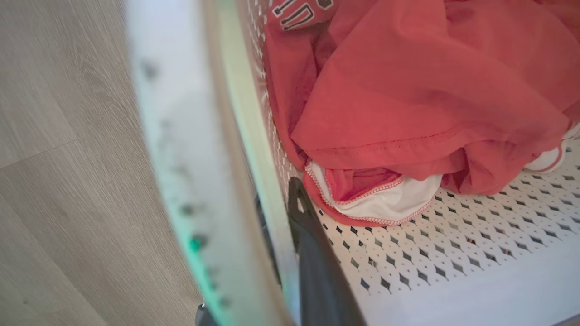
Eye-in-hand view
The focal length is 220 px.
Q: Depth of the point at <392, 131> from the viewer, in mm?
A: Approximately 138 mm.
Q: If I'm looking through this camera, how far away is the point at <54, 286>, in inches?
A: It's about 16.8 in away.
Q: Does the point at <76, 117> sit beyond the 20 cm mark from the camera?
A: yes
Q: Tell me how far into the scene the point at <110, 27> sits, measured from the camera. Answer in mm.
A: 299 mm.
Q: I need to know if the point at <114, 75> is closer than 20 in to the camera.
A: yes
